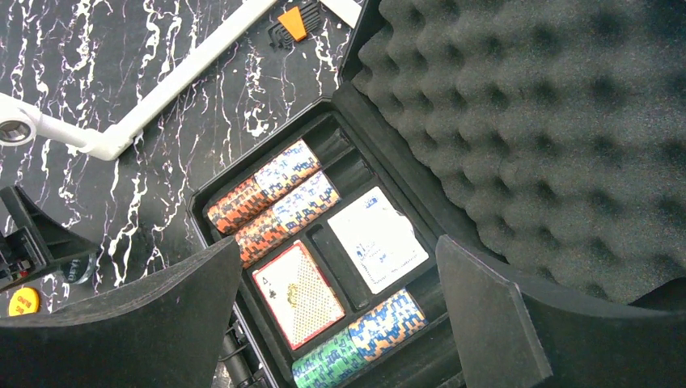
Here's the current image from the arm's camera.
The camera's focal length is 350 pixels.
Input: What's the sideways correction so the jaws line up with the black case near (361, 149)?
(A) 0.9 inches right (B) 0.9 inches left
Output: A
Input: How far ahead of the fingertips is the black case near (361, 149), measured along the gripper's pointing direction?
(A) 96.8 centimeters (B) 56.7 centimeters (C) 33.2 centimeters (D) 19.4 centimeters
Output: D
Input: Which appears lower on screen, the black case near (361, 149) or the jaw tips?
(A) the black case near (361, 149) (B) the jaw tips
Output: B
